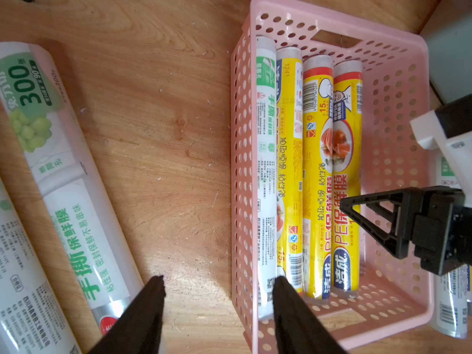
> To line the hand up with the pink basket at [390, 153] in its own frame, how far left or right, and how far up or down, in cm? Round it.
It's 26 cm right and 2 cm down.
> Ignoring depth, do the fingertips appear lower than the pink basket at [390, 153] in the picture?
Yes.
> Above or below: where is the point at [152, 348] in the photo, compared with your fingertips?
The point at [152, 348] appears below the fingertips in the photo.
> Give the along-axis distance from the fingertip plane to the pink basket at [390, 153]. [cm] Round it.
21 cm in the pointing direction.
